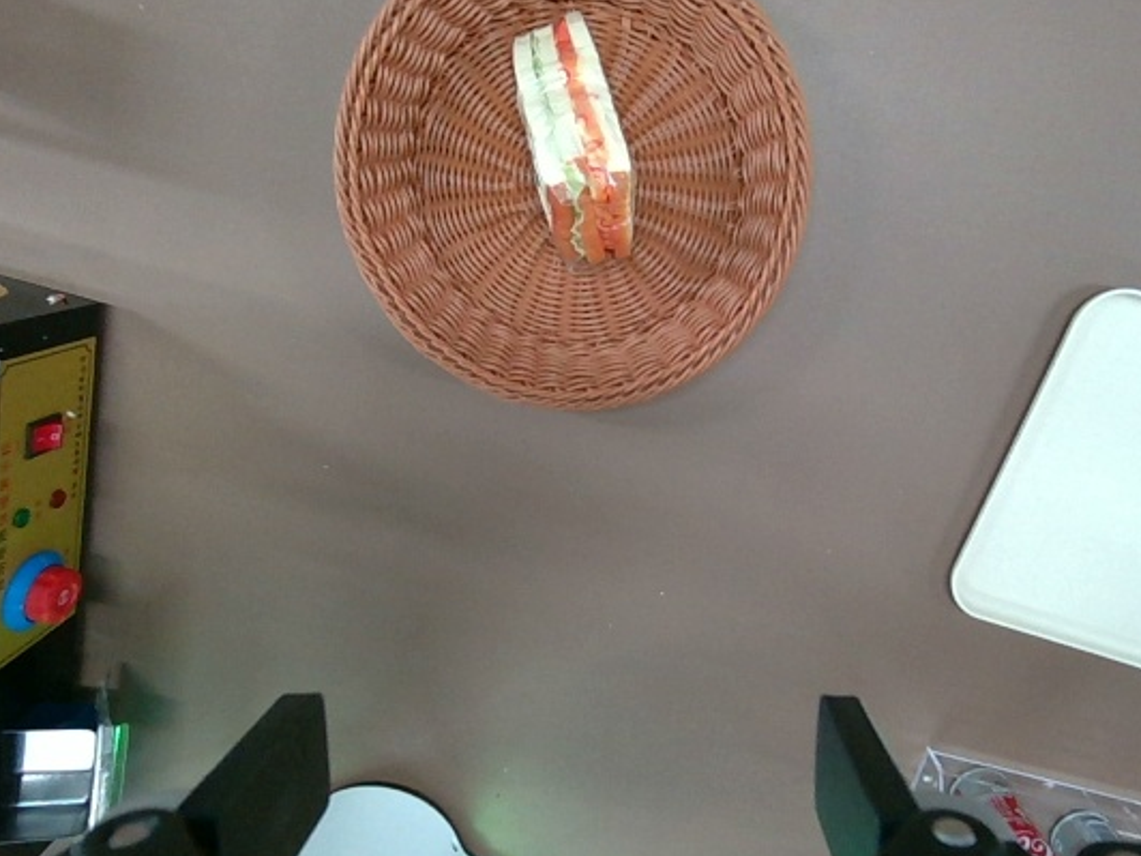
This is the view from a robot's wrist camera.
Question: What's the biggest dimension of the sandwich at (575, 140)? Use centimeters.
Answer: It measures roughly 14.5 centimeters.

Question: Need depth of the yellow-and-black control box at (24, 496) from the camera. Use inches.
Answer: 21.7 inches or so.

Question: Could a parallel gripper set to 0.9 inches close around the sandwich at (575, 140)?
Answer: no

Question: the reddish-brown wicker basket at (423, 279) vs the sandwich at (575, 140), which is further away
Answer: The reddish-brown wicker basket is deeper.

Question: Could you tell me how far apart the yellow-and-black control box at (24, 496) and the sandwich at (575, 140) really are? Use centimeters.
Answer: Looks like 43.8 centimeters.

